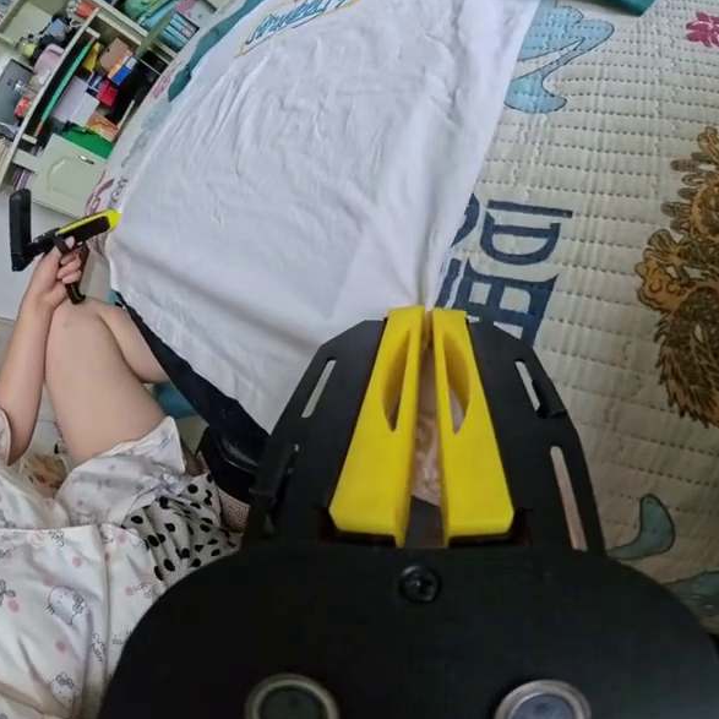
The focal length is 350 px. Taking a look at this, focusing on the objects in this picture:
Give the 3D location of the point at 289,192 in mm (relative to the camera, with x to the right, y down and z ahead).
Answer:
(-90, -198, 388)

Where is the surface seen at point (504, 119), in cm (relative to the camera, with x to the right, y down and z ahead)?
(14.1, -24.5, 27.8)

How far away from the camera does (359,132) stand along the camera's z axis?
0.338 m

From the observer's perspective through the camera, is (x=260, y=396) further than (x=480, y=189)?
Yes

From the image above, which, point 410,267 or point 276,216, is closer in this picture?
point 410,267

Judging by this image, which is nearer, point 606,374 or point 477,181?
point 606,374

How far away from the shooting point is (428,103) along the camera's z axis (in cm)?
29.6

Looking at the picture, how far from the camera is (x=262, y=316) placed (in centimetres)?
39.5

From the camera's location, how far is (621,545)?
20.1cm

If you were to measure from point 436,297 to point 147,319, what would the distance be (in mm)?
591

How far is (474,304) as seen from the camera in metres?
0.279

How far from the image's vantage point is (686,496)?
17.1 cm

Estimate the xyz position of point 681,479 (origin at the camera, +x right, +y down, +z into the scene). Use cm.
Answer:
(22.9, 9.8, 17.5)

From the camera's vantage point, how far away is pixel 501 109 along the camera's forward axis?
0.279 metres

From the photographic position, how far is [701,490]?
0.164 meters

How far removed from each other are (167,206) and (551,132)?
676 mm

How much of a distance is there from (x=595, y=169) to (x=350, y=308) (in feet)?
0.864

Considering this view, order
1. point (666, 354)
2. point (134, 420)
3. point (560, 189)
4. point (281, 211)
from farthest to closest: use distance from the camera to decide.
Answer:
point (134, 420) → point (281, 211) → point (560, 189) → point (666, 354)

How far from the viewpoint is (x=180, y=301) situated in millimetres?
522

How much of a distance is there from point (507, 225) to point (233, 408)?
0.388 meters

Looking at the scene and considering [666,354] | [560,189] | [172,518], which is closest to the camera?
[666,354]

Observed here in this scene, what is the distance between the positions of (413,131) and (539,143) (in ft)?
0.423

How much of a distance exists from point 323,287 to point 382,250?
71mm
